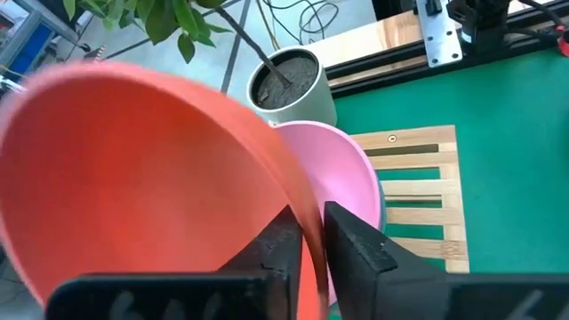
from the camera's view, the red bowl near 133,178 is, relative to the pink bowl near 342,173, on the left.
the depth move for the red bowl near 133,178 to reach the pink bowl near 342,173, relative to the camera, is farther
